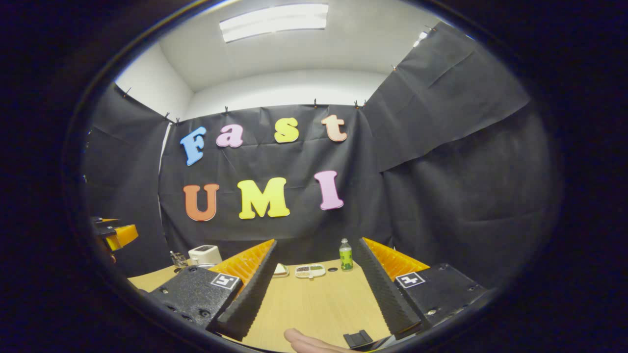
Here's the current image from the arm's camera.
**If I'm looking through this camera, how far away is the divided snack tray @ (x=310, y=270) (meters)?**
About 0.73 meters

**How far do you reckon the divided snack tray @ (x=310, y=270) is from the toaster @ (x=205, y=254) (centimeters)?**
About 60 centimeters

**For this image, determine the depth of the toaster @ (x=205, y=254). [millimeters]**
About 629 millimeters

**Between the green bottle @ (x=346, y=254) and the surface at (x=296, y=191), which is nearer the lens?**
The green bottle @ (x=346, y=254)

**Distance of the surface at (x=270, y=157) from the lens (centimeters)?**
About 123 centimeters

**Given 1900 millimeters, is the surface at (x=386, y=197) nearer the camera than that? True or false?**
True

